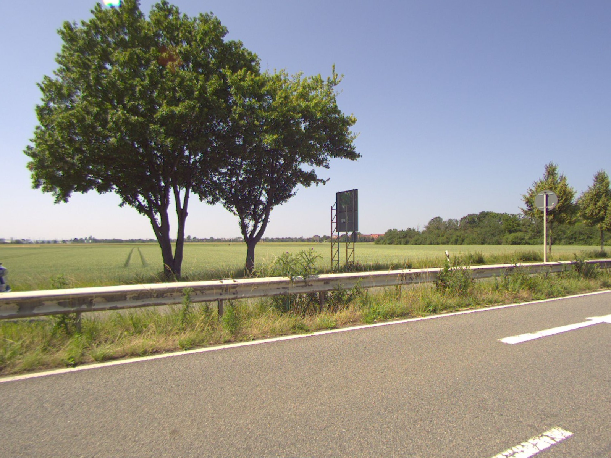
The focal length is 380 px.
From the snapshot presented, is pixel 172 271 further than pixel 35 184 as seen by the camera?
Yes

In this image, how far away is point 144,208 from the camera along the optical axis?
18432 millimetres

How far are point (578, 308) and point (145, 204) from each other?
17.5 metres

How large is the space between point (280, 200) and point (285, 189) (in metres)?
0.79

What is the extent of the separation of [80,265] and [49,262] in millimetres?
485

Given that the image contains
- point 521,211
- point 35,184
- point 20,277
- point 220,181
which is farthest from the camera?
point 521,211

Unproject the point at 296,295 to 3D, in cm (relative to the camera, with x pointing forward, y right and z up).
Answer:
(679, -17, -115)

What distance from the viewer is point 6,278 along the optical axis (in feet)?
19.9

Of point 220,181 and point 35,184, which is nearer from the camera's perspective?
point 35,184

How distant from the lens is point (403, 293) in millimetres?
7979

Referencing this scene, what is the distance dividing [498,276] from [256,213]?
14.1 m

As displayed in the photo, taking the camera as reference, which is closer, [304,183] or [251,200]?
[251,200]

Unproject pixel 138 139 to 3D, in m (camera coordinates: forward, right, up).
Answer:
(17.32, -7.81, 3.99)

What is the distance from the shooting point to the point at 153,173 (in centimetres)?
1715

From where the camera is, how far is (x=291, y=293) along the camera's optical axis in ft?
22.2

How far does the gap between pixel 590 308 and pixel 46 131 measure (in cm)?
1869

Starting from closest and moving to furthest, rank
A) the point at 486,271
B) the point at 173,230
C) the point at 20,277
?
1. the point at 20,277
2. the point at 486,271
3. the point at 173,230

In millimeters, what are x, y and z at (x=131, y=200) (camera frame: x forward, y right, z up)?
(19841, -9296, 1473)

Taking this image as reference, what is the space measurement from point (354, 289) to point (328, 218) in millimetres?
14800

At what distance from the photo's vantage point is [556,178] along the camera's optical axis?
130ft

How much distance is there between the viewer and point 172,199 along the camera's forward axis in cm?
1977

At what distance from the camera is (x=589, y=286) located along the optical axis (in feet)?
35.9

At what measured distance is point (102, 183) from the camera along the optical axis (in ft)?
57.9
